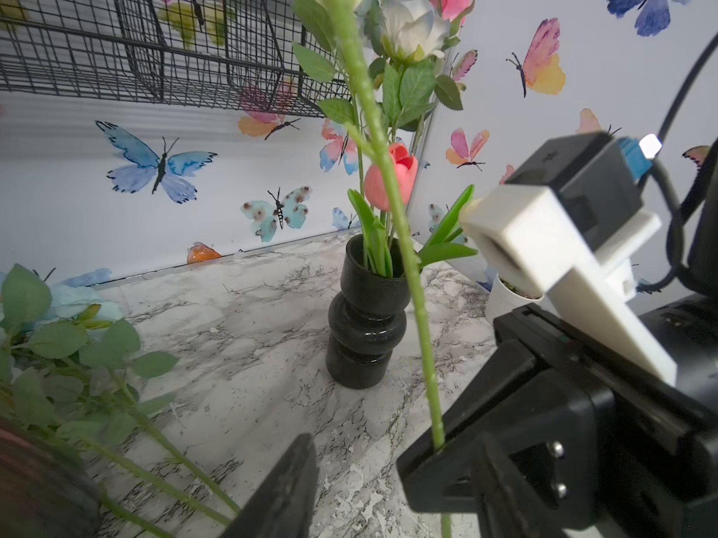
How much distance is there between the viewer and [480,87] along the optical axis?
0.656 m

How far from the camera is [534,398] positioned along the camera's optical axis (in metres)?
0.108

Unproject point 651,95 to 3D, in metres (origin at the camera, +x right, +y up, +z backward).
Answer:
(0.477, 0.265, -0.449)

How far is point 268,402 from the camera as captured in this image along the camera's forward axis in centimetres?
38.0

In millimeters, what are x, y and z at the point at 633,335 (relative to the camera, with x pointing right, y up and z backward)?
(91, -20, -90)

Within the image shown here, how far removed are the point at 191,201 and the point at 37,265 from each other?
20.1 cm

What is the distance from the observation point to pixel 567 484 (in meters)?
0.102

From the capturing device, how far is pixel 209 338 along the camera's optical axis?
1.440 feet

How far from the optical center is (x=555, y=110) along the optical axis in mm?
555

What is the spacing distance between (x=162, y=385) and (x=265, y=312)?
159 millimetres

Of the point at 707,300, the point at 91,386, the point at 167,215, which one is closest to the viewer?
the point at 707,300

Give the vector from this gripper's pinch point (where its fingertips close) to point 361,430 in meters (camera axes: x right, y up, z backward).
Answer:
(-0.005, -0.135, -0.277)

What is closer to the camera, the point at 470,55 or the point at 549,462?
the point at 549,462

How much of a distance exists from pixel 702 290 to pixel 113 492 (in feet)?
1.465

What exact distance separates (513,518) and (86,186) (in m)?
0.562

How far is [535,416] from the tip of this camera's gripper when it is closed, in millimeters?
56

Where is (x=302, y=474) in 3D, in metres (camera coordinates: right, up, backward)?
(-0.014, -0.051, -0.080)

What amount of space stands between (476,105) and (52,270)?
2.638 ft

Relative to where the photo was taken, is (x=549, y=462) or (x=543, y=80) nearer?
(x=549, y=462)

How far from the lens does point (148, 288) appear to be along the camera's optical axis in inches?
19.28

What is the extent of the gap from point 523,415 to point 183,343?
43.5 centimetres

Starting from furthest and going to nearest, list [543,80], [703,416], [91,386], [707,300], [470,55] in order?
1. [470,55]
2. [543,80]
3. [91,386]
4. [707,300]
5. [703,416]

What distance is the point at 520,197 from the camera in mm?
88

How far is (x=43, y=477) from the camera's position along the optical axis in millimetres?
211

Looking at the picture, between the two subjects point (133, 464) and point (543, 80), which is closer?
point (133, 464)

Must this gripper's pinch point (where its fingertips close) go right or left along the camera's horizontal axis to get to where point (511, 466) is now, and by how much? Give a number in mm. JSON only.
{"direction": "right", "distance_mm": 30}

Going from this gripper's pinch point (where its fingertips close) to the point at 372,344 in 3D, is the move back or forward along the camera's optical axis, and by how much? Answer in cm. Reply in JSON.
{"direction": "forward", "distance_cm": 27.1}
